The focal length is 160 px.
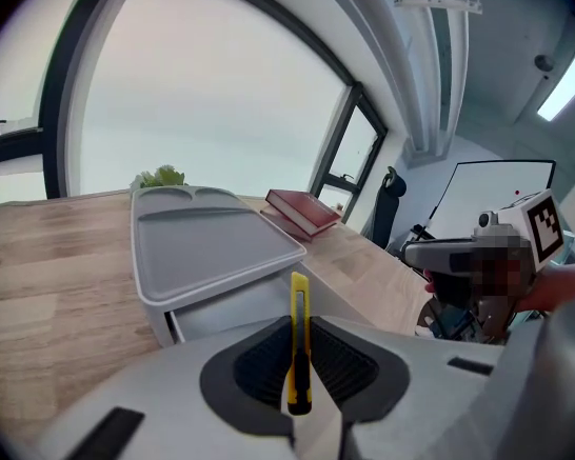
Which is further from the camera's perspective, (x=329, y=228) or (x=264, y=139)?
(x=264, y=139)

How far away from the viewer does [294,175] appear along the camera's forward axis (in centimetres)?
122.3

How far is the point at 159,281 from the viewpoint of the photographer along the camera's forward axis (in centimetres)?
10.5

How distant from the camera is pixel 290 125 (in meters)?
0.96

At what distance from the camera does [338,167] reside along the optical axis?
4.846 feet

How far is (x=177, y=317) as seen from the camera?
136 mm

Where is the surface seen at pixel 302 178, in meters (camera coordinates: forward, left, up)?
(1.298, -0.125, 0.433)

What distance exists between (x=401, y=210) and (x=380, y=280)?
8.553 ft

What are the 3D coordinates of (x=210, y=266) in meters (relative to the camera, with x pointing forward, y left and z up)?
(0.140, 0.073, -0.034)

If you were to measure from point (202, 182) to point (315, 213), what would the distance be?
70.0cm

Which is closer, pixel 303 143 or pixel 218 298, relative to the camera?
pixel 218 298

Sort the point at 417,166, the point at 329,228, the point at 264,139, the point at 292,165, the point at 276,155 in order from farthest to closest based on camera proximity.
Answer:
the point at 417,166 > the point at 292,165 > the point at 276,155 > the point at 264,139 > the point at 329,228

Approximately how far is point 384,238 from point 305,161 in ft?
2.83

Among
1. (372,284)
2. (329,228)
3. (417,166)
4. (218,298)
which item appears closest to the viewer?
(218,298)

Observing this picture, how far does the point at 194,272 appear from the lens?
0.13m

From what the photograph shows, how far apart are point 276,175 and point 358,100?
37.78 inches

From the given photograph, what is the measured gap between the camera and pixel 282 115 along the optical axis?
88.5cm

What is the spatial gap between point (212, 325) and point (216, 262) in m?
0.07

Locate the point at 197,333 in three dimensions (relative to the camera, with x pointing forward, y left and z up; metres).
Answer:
(0.132, 0.093, -0.103)

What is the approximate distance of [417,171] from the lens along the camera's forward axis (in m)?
2.08

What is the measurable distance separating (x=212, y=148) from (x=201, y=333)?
2.874 ft

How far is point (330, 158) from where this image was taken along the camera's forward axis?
1.23 metres
